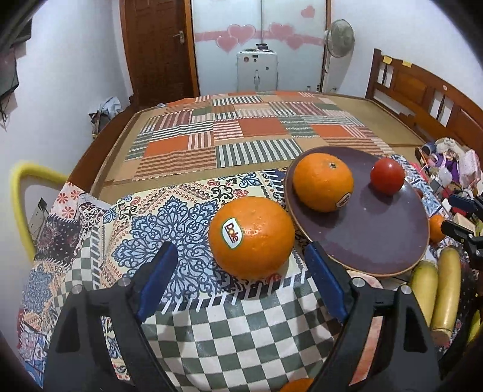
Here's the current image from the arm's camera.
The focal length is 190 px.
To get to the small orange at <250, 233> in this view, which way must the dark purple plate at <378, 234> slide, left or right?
left

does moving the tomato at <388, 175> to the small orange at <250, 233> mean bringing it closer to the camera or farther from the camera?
closer

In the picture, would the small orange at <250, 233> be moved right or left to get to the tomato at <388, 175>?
right

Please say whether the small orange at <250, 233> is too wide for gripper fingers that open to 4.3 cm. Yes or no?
yes

